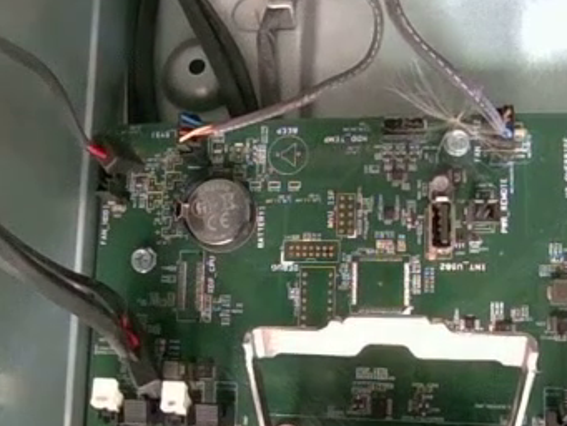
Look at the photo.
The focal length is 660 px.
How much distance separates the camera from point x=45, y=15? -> Somewhere near 18.5 centimetres.
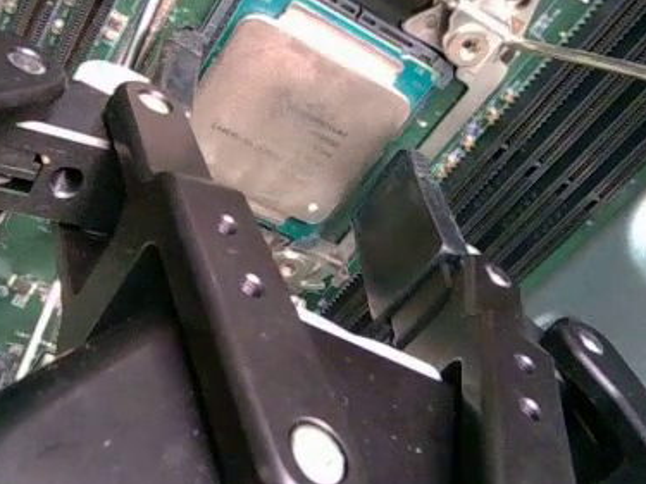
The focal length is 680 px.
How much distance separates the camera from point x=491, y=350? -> Somewhere near 10.0 centimetres.
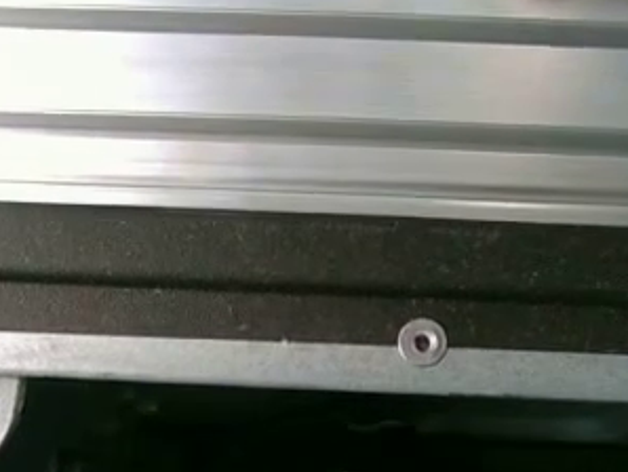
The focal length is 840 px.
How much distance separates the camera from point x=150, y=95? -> Somewhere near 28.4 centimetres.
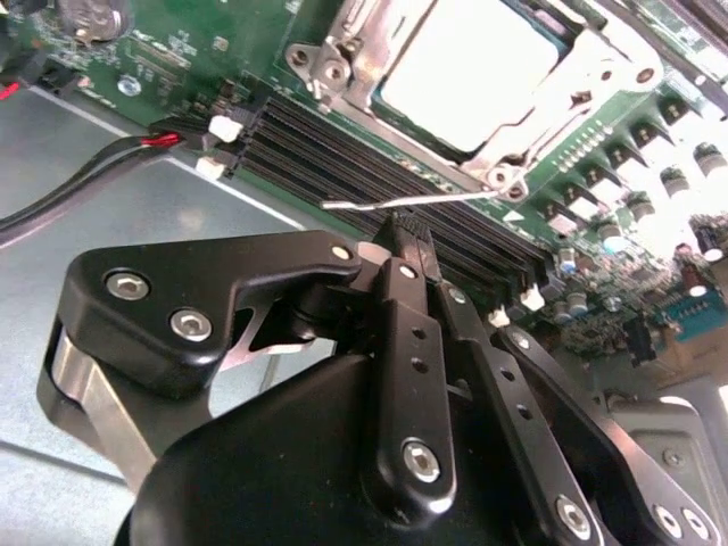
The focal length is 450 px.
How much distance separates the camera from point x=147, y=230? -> Somewhere near 16.3 centimetres.
